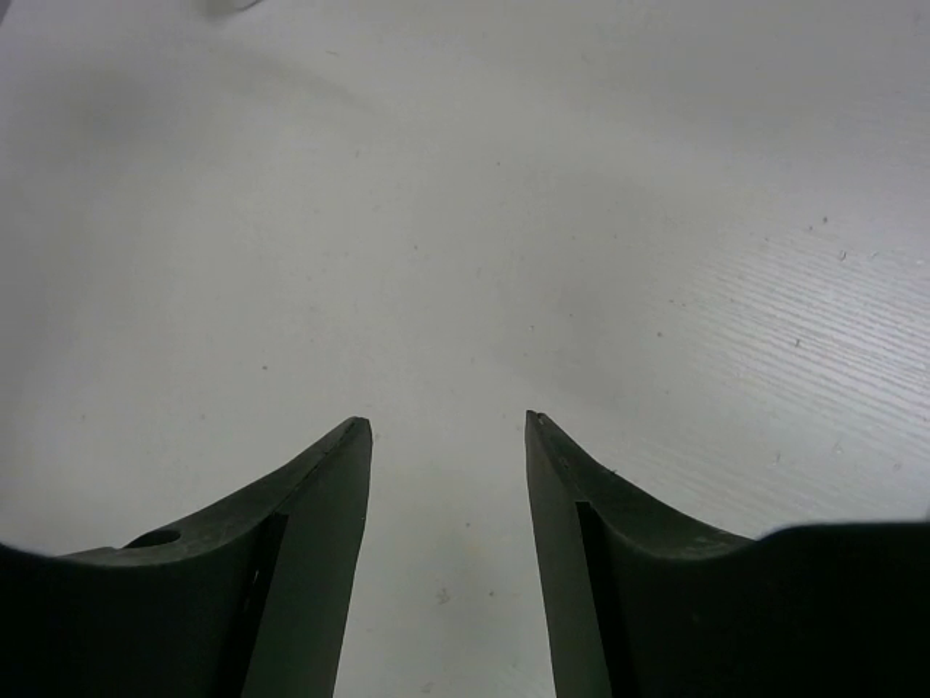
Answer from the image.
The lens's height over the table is 0.288 m.
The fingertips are 0.150 m off the table.
